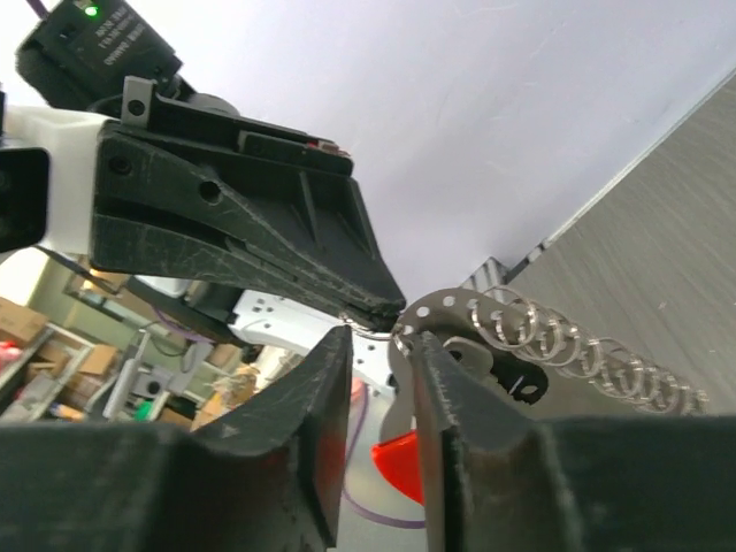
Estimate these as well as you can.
Prompt: Estimate the camera's range to the surface at <568, 50>.
Response: 0.627 m

Prompt: Estimate the camera's range to the surface at <529, 380>.
Response: 0.169 m

Prompt: Estimate the camera's range to the surface at <714, 25>.
Response: 0.600 m

Prompt: Estimate the camera's range to the surface at <328, 221>.
Response: 0.214 m

